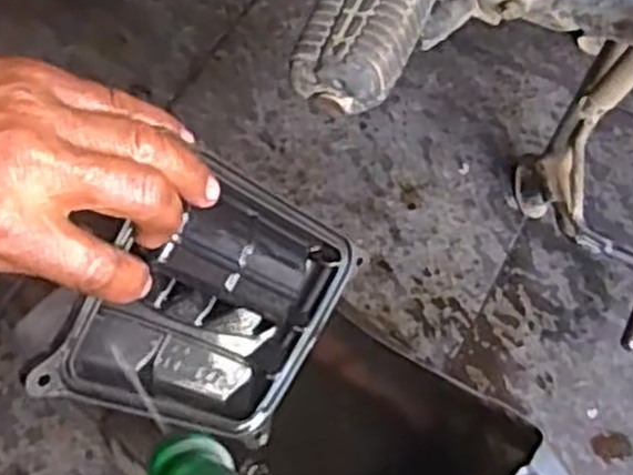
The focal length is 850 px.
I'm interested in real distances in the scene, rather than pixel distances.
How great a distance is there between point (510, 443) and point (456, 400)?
4.6 centimetres

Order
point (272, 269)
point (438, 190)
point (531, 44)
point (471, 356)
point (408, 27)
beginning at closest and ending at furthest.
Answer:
point (408, 27) → point (272, 269) → point (471, 356) → point (438, 190) → point (531, 44)

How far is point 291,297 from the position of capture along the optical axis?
0.458m

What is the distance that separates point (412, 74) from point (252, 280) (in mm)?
323

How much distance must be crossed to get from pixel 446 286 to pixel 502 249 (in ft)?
0.175

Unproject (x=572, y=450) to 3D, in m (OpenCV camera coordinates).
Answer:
(0.170, 0.141, 0.554)

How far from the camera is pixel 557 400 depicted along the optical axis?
570 mm

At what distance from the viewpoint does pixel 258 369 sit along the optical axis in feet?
1.535

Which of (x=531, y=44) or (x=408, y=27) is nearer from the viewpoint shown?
(x=408, y=27)

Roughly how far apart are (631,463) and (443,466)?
0.130m

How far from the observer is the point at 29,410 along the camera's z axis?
581 millimetres

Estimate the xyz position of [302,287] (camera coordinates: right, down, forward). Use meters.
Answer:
(-0.008, 0.028, 0.471)

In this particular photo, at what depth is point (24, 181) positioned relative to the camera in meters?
0.324

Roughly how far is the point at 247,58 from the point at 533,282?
0.298m

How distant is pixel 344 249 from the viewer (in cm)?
46.7

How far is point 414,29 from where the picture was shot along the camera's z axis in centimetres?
34.7

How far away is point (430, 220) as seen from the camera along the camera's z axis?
2.091ft

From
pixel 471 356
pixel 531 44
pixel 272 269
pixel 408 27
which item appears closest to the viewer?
pixel 408 27

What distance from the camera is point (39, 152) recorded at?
1.066 ft

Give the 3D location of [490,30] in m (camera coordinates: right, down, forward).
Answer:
(0.149, -0.177, 0.723)

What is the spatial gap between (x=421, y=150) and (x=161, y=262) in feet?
1.051

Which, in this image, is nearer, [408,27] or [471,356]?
[408,27]
